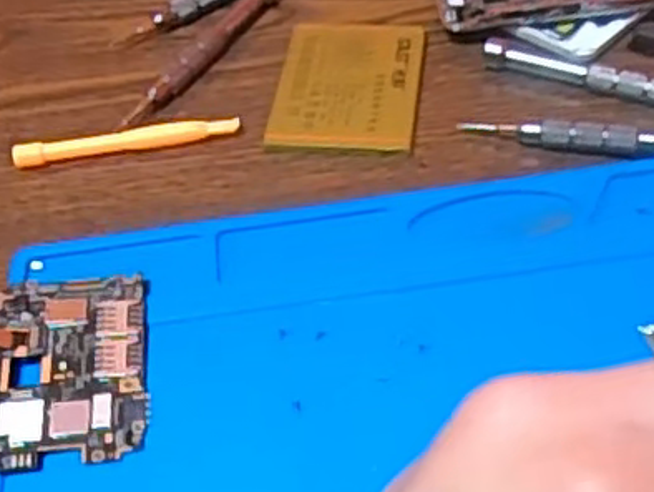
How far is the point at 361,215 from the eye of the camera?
1.116ft

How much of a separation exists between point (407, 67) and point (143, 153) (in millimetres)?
108

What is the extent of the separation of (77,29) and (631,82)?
0.771 ft

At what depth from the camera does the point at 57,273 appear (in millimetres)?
331

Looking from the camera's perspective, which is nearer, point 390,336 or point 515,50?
point 390,336

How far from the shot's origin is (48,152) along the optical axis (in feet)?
1.230

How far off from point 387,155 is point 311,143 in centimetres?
2.9

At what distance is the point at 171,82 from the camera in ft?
1.294

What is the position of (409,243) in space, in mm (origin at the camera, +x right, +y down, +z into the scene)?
(27, -1, 327)

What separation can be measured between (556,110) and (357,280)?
11.2 cm

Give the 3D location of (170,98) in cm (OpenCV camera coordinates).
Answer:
(-6.1, -5.7, 39.4)

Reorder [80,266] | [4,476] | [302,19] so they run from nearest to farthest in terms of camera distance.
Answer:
[4,476], [80,266], [302,19]

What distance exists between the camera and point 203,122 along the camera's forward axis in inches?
14.84

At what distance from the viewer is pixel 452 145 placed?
363 millimetres

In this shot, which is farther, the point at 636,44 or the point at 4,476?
the point at 636,44

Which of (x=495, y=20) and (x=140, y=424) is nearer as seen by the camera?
(x=140, y=424)

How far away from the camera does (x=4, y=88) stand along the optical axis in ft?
1.349

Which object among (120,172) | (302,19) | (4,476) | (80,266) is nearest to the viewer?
(4,476)

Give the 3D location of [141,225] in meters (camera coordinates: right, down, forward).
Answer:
(-0.065, -0.007, 0.349)

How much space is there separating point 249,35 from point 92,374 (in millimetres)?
186

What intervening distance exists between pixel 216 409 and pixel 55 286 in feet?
0.237

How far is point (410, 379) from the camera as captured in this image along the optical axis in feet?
0.956

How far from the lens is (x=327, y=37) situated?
0.407 meters
